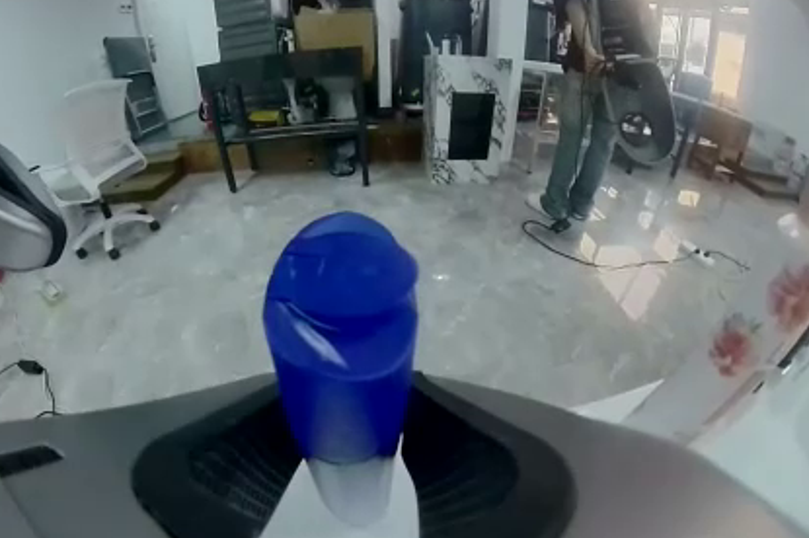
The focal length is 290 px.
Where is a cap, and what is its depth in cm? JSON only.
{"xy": [342, 322], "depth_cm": 6.4}
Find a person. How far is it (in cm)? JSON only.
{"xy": [589, 78], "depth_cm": 110.4}
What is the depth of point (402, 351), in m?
0.065
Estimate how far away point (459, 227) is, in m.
1.452
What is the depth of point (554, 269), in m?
1.130
